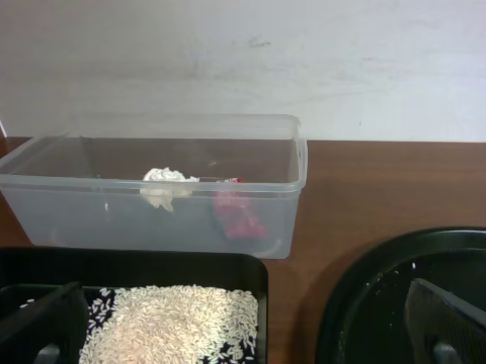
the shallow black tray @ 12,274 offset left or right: Left by 22.9 cm.
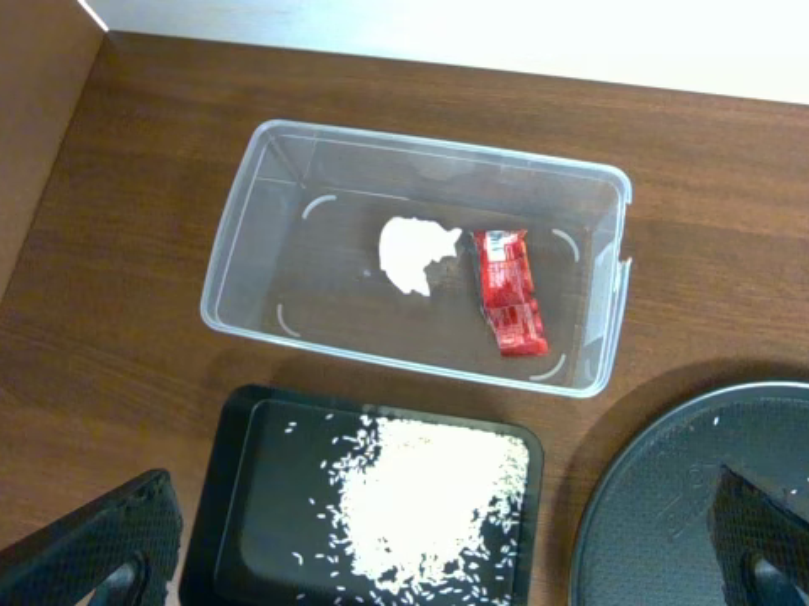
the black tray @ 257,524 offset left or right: Left by 16.6 cm.
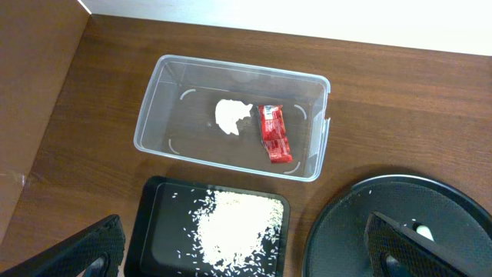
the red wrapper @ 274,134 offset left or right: Right by 5.3 cm.
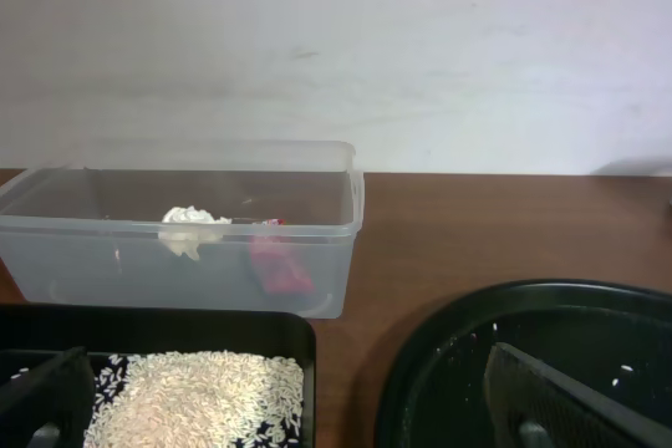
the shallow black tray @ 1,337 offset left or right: Left by 22.9 cm.
